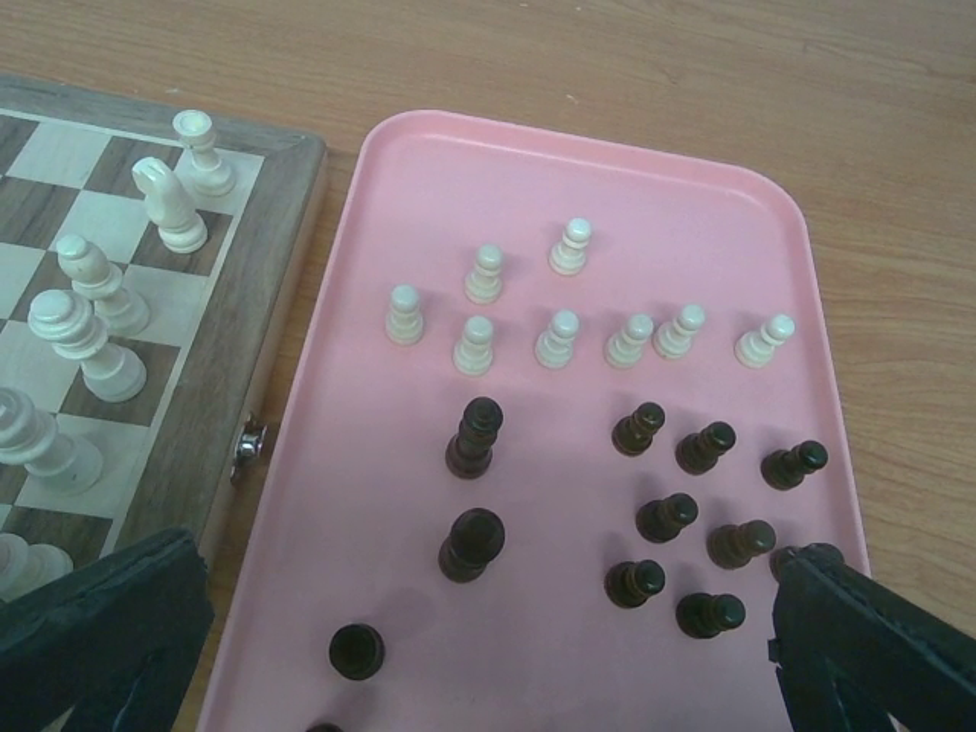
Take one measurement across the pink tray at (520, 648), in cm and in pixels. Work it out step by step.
Actual size ≈ 22.0 cm
Edge pixels: (287, 414), (858, 520)
Size in pixels = √((858 − 287)² + (520 − 414)²) = 581 px
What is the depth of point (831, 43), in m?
0.40
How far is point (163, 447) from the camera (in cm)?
19.4
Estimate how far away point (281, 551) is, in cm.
20.4
